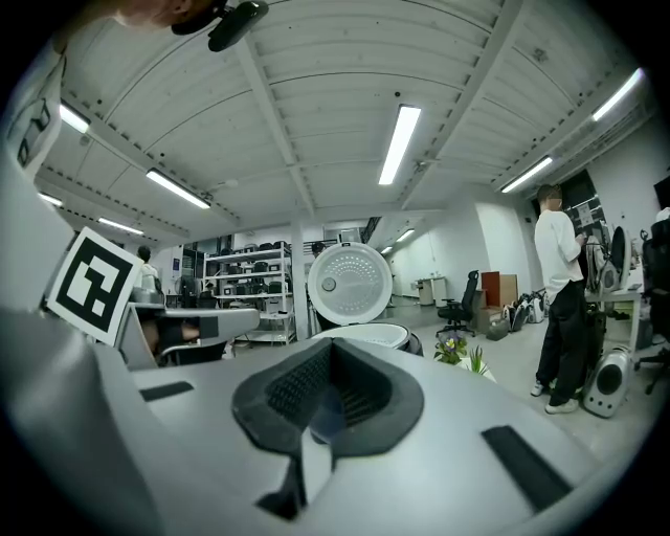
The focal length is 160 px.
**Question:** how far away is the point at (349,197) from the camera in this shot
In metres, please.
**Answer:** 3.110 m

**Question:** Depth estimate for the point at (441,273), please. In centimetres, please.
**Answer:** 357.7 cm

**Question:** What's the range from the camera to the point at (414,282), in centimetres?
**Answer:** 442.8 cm

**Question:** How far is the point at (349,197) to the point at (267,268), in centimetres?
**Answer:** 220.4 cm

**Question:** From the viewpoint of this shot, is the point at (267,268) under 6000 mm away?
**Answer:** yes

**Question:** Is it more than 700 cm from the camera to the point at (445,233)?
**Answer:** no

